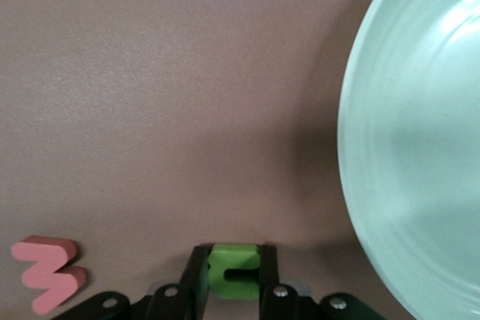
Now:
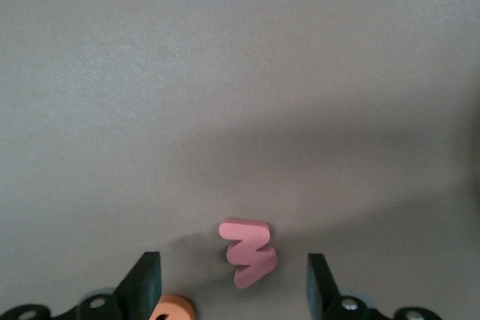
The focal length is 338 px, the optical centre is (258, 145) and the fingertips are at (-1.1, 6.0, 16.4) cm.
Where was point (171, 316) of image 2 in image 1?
out of view
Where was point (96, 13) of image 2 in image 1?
out of view
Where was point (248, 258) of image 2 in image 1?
[46, 280]
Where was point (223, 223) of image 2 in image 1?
[18, 242]
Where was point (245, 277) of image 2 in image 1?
[44, 302]
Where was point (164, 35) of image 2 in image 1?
out of view
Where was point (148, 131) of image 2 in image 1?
out of view
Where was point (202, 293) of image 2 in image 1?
out of view
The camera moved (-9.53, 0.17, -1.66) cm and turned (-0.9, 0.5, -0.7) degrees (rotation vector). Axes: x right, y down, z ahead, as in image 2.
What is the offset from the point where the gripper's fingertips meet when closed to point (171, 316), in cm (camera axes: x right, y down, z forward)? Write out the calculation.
In image 1: out of view, so can't triangulate
Depth by eye ≈ 17.5 cm
Right of the camera = (x - centre x) × depth / focal length = (171 - 258) × 17.5 / 338 = -4.5 cm
Down from the camera = (y - centre y) × depth / focal length = (316 - 145) × 17.5 / 338 = 8.9 cm
From the fingertips = (right, down, depth) - fingertips = (-4.5, 8.9, 17.5) - (-1.1, 6.0, 16.4) = (-3.4, 2.9, 1.1) cm
If I closed now, would that point be between the fingertips? no
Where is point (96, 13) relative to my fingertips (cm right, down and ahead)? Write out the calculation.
In image 1: out of view, so can't triangulate
Depth by eye ≈ 16.6 cm
Right of the camera = (x - centre x) × depth / focal length = (96 - 258) × 16.6 / 338 = -8.0 cm
Down from the camera = (y - centre y) × depth / focal length = (13 - 145) × 16.6 / 338 = -6.5 cm
From the fingertips = (right, down, depth) - fingertips = (-8.0, -6.5, 16.6) - (-1.1, 6.0, 16.4) = (-6.9, -12.5, 0.2) cm
If I closed now, would that point be between the fingertips? no
